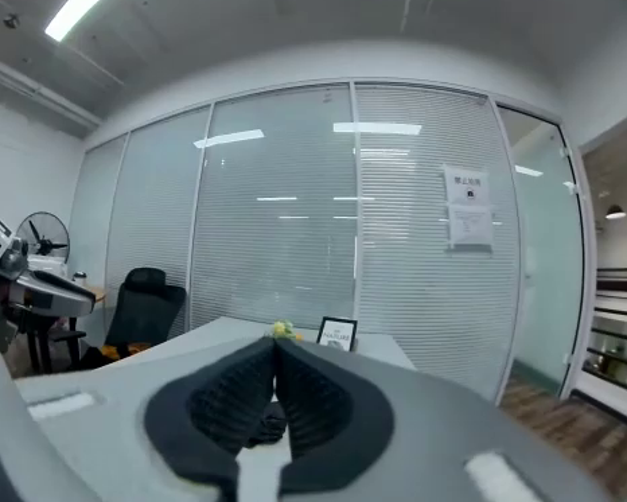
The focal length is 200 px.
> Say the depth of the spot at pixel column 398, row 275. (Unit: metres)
It's about 1.17 meters away.
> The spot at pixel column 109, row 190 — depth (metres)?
The camera is 1.43 meters from the spot at pixel column 109, row 190.
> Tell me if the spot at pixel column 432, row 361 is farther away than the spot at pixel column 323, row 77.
no
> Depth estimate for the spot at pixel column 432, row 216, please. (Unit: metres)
Approximately 1.17 meters.
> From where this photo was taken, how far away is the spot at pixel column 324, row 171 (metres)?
About 1.23 meters.
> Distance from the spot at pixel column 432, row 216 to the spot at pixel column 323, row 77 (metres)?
Looks like 1.30 meters.
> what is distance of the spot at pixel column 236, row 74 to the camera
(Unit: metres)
I'd estimate 1.37 meters.
